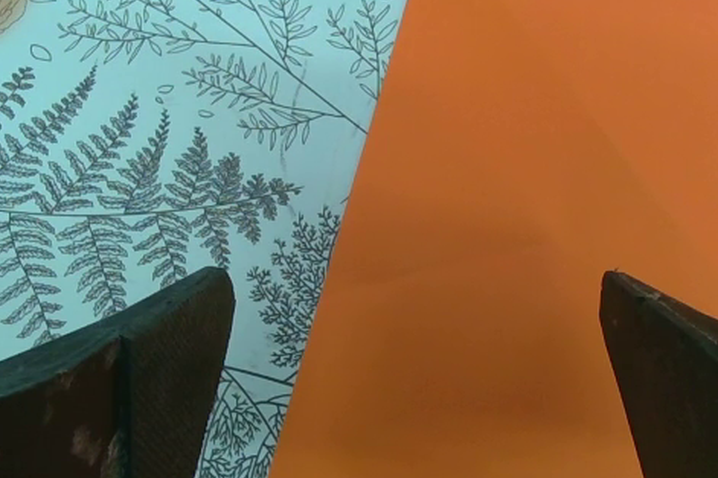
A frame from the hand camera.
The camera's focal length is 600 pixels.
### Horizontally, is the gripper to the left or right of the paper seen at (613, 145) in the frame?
Left.

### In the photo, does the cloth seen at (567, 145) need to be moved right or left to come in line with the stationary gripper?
Left.

